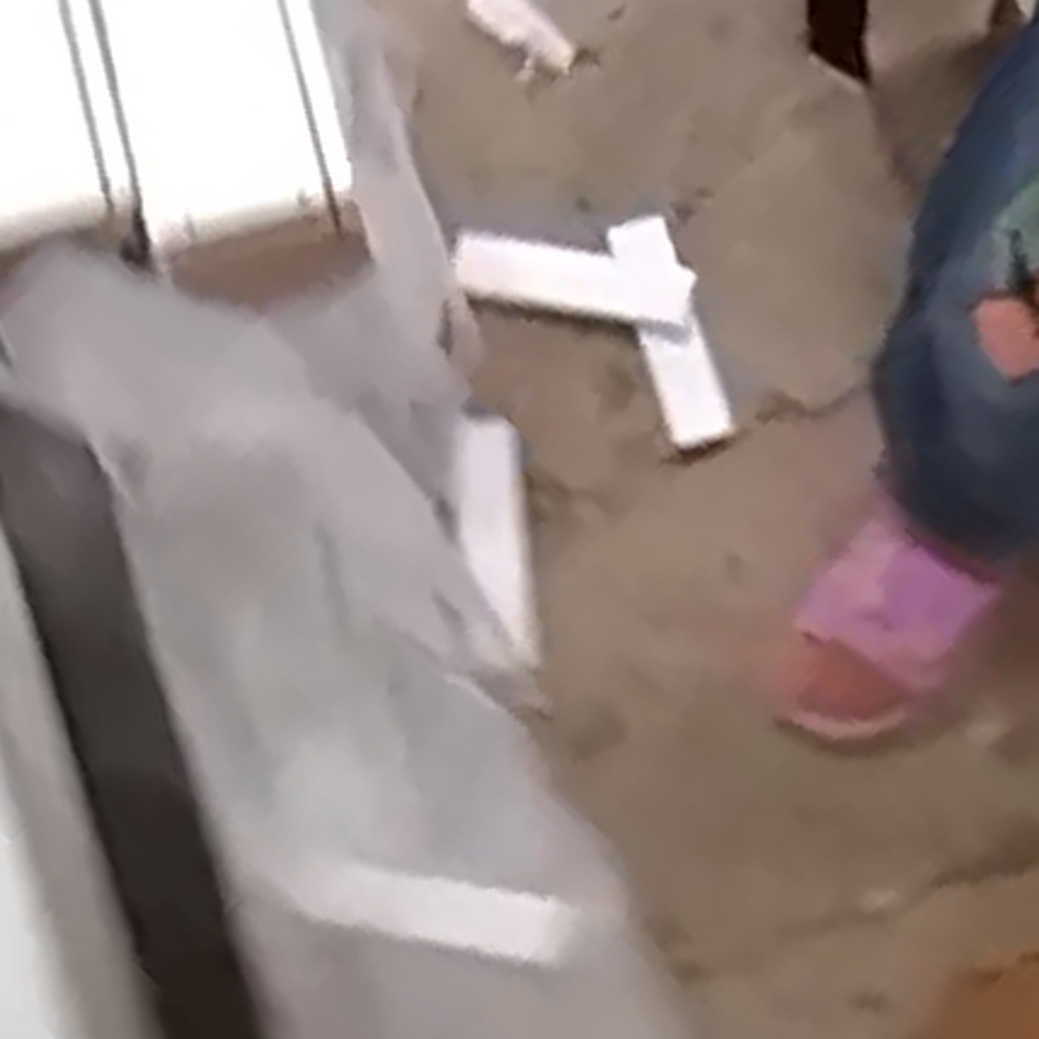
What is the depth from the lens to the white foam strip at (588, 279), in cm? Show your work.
Edge pixels: (452, 263), (688, 300)
Real size parallel to the image plane: about 16.2 cm
Size in pixels = sqrt((688 - 452)^2 + (300 - 263)^2) = 239 px
Focal length: about 1860 px
Distance = focal length * real size / size in pixels = 1860 * 16.2 / 239 = 126.1 cm
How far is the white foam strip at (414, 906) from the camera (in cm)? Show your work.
Edge pixels: (285, 884), (577, 939)
Real size parallel to the image plane: about 17.5 cm
Size in pixels = sqrt((577 - 285)^2 + (939 - 884)^2) = 297 px
Distance = focal length * real size / size in pixels = 1860 * 17.5 / 297 = 109.6 cm
